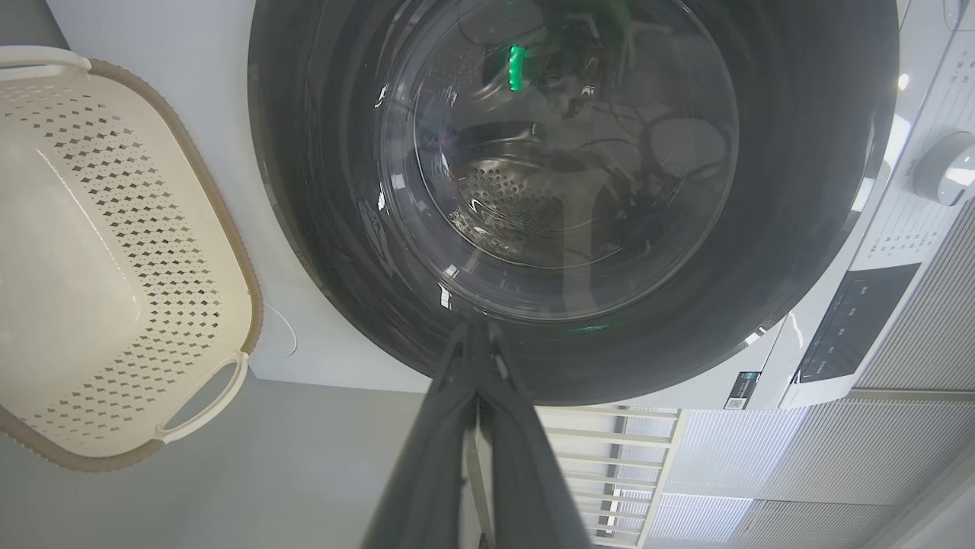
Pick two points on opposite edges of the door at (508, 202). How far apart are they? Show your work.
Real span ≈ 44.0 cm
Edges: (274, 202), (851, 202)
Span in pixels = 851 - 274 = 577 px
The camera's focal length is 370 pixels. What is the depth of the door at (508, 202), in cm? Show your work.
Depth = focal length × real span / span in pixels = 370 × 44.0 / 577 = 28.2 cm
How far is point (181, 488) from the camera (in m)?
0.435
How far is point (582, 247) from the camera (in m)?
0.359
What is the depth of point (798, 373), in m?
0.384
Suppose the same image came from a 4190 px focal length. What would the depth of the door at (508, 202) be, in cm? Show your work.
Depth = focal length × real span / span in pixels = 4190 × 44.0 / 577 = 319.5 cm
